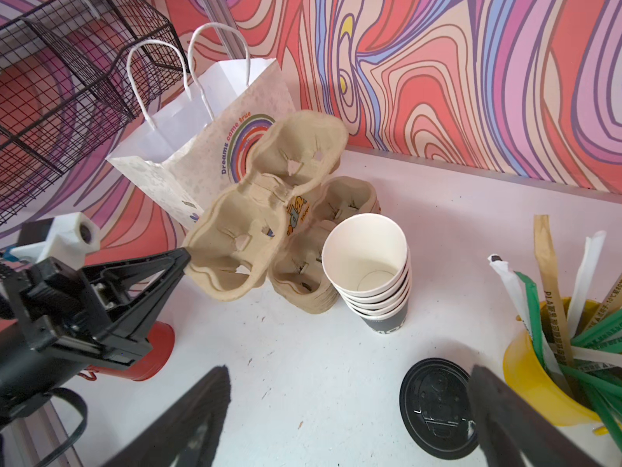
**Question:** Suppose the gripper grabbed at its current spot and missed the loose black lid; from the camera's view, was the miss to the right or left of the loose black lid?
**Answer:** Left.

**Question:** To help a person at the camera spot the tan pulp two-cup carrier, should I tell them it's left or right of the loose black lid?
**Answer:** Left.

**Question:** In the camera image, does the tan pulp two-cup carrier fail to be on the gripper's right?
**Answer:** Yes.

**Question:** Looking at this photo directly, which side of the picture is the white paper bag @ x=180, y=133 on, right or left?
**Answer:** Left.

